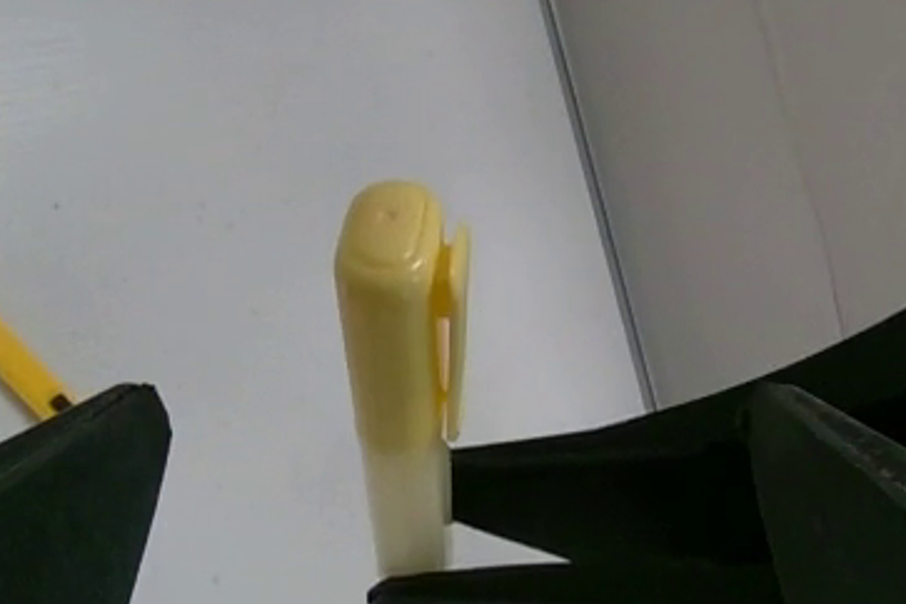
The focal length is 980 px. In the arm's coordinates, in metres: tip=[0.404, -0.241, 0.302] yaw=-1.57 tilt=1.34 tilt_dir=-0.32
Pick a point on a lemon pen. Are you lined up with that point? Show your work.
Lemon pen: at (400, 270)
Spot straight below the gripper: (415, 408)
Error right in the picture ≈ -0.014 m
Error up in the picture ≈ 0.018 m
Picture right, in the arm's axes = (cos(yaw), sin(yaw)) = (cos(-1.57), sin(-1.57)) = (0.001, -1.000)
Picture up, in the arm's axes = (-sin(yaw), cos(yaw)) = (1.000, 0.001)
Move = error right × picture right + error up × picture up = -0.014 × (0.001, -1.000) + 0.018 × (1.000, 0.001) = (0.018, 0.014) m
New position = tip + move = (0.404, -0.241) + (0.018, 0.014) = (0.422, -0.227) m
Distance to move = √(0.018² + 0.014²) = 0.023 m
Lined up (within 0.02 m)? 0.023 ≥ 0.02, so no
